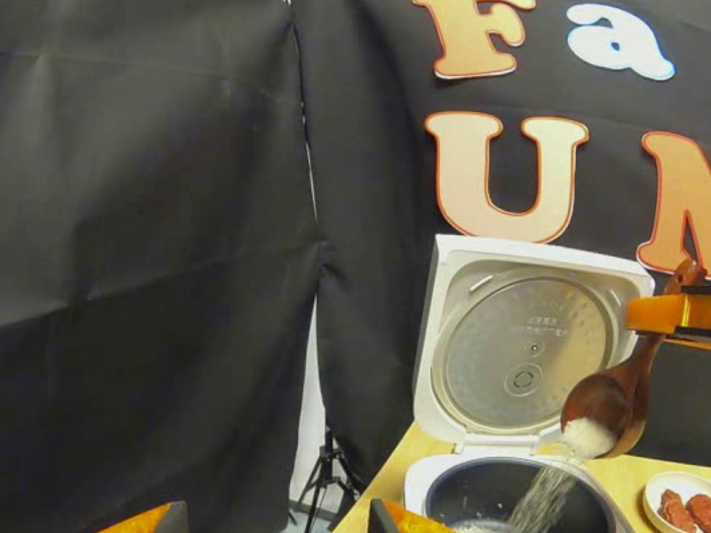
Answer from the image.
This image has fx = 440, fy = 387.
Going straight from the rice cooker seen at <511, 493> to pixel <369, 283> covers 69.7cm.
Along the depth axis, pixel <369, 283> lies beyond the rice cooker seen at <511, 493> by 63.6cm.
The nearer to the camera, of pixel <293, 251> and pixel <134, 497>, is pixel <134, 497>.
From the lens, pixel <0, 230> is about 34.1cm away.
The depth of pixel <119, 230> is 50.6cm.
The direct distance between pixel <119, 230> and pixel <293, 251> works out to 49.3cm.
